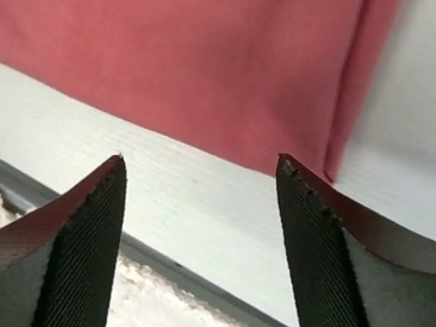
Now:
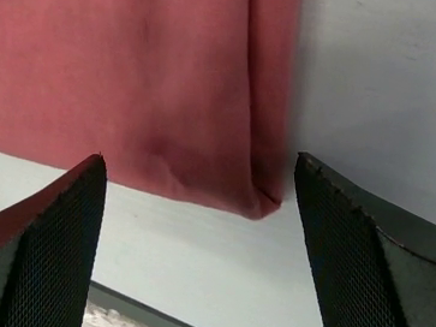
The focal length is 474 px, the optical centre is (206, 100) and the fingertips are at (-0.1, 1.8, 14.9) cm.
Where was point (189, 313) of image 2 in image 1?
[219, 274]
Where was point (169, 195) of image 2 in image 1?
[246, 164]
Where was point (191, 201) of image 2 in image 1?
[264, 172]
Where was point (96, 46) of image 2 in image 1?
[213, 33]
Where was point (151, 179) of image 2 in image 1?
[232, 149]
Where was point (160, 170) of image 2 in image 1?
[239, 142]
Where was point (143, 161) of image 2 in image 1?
[228, 134]
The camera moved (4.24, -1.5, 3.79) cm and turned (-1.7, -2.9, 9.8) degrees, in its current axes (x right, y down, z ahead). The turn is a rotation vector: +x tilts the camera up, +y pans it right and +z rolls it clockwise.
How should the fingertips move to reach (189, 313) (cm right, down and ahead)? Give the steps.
Match in image 1: (219, 274)
Lens distortion: small
Without the rotation = (219, 274) rotated by (1.7, 2.9, -9.8) degrees = (271, 252)
Disparity in x = 271 − 189 = 82 px
Pixels from centre = 271 − 206 = 65 px
Depth = (focal length × move right − pixels from centre × move ahead) ÷ disparity = (474 × 4.24 − 65 × 3.79) ÷ 82 = (2009.76 − 246.35) ÷ 82 = 1763.41 ÷ 82 = 21.5 cm
Right of the camera = (x − centre x) × depth ÷ focal length = (189 − 206) × 21.5 ÷ 474 = -0.8 cm
Down from the camera = (y − centre y) × depth ÷ focal length = (313 − 100) × 21.5 ÷ 474 = 9.7 cm
From the fingertips = (right, down, depth) − fingertips = (-0.8, 9.7, 21.5) − (-0.1, 1.8, 14.9) = (-0.7, 7.9, 6.6) cm
Between the fingers? no
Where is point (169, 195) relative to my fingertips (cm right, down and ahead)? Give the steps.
Match in image 1: (246, 164)
Lens distortion: small
Without the rotation = (246, 164) rotated by (1.7, 2.9, -9.8) degrees = (279, 140)
Disparity in x = 279 − 169 = 110 px
Pixels from centre = 279 − 206 = 73 px
Depth = (focal length × move right − pixels from centre × move ahead) ÷ disparity = (474 × 4.24 − 73 × 3.79) ÷ 110 = (2009.76 − 276.67) ÷ 110 = 1733.09 ÷ 110 = 15.8 cm
Right of the camera = (x − centre x) × depth ÷ focal length = (169 − 206) × 15.8 ÷ 474 = -1.2 cm
Down from the camera = (y − centre y) × depth ÷ focal length = (195 − 100) × 15.8 ÷ 474 = 3.2 cm
From the fingertips = (right, down, depth) − fingertips = (-1.2, 3.2, 15.8) − (-0.1, 1.8, 14.9) = (-1.1, 1.4, 0.9) cm
Between the fingers? maybe
